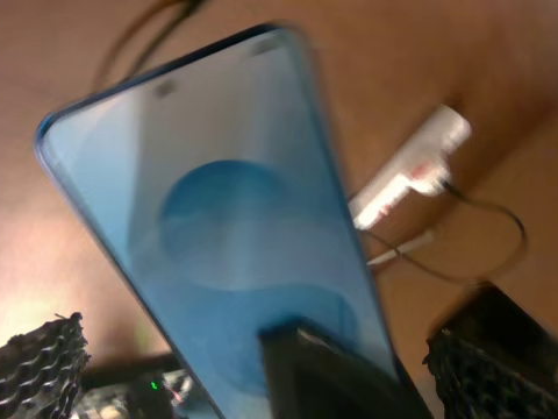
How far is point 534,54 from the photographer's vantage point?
1.769ft

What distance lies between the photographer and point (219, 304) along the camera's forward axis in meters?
0.125

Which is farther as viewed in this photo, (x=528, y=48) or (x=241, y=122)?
(x=528, y=48)

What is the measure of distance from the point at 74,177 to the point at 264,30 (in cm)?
6.4

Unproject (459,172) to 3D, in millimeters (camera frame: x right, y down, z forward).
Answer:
(339, -69, 720)

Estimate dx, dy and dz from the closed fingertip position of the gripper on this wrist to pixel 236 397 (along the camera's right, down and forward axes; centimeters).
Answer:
(-1.2, 3.9, 5.0)

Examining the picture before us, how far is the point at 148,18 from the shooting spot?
223 millimetres

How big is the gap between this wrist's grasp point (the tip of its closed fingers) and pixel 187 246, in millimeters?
38

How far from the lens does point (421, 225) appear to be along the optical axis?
2.704 ft

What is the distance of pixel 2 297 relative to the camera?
31.3 cm

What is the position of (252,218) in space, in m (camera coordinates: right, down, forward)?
(-0.008, 0.003, 0.113)

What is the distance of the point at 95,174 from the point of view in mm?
101

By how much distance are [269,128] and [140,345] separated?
19.71 inches

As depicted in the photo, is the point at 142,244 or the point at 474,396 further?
the point at 142,244

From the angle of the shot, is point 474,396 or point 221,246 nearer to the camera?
point 474,396

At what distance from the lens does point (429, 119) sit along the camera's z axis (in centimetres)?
50.6

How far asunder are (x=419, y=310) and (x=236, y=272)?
83.0 centimetres

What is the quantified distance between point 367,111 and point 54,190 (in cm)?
31.4

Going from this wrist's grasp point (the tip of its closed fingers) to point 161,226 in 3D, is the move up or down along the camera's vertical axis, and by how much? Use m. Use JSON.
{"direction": "up", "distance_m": 0.029}

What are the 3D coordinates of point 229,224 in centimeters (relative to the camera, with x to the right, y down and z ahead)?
(-1.5, 0.4, 11.3)

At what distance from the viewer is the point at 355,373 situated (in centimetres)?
13.9

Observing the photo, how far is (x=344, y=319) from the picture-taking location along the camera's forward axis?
13.6 cm

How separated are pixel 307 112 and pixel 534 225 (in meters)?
0.820

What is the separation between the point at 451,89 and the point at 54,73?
44.5cm

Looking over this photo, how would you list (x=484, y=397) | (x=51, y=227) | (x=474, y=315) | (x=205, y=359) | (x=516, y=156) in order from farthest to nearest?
(x=516, y=156) > (x=51, y=227) > (x=474, y=315) > (x=205, y=359) > (x=484, y=397)

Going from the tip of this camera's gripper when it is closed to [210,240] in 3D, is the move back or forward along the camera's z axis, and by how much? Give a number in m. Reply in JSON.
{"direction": "forward", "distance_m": 0.020}

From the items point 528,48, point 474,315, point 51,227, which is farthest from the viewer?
point 528,48
